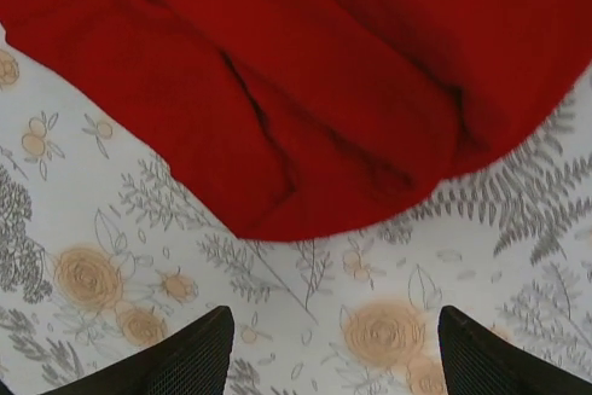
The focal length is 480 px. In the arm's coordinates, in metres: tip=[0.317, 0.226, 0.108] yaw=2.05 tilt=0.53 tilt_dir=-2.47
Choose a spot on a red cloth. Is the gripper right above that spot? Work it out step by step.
Red cloth: at (309, 92)
Where the gripper would land: (356, 234)
Error right in the picture ≈ -0.015 m
Error up in the picture ≈ 0.066 m
Picture right, in the arm's axes = (cos(yaw), sin(yaw)) = (cos(2.05), sin(2.05)) = (-0.461, 0.887)
Picture up, in the arm's axes = (-sin(yaw), cos(yaw)) = (-0.887, -0.461)
Move = error right · picture right + error up · picture up = -0.015 · (-0.461, 0.887) + 0.066 · (-0.887, -0.461) = (-0.052, -0.044) m
Target = tip + move = (0.317, 0.226) + (-0.052, -0.044) = (0.265, 0.182) m
Distance to move = √((-0.052)² + (-0.044)²) = 0.068 m
Lined up (within 0.02 m)? 0.068 ≥ 0.02, so no
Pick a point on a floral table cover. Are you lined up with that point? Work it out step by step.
Floral table cover: at (581, 247)
Where the gripper would land: (356, 234)
Error right in the picture ≈ 0.109 m
Error up in the picture ≈ -0.005 m
Picture right, in the arm's axes = (cos(yaw), sin(yaw)) = (cos(2.05), sin(2.05)) = (-0.461, 0.887)
Picture up, in the arm's axes = (-sin(yaw), cos(yaw)) = (-0.887, -0.461)
Move = error right · picture right + error up · picture up = 0.109 · (-0.461, 0.887) + (-0.005) · (-0.887, -0.461) = (-0.046, 0.099) m
Target = tip + move = (0.317, 0.226) + (-0.046, 0.099) = (0.271, 0.325) m
Distance to move = √((-0.046)² + 0.099²) = 0.109 m
Lined up (within 0.02 m)? 0.109 ≥ 0.02, so no
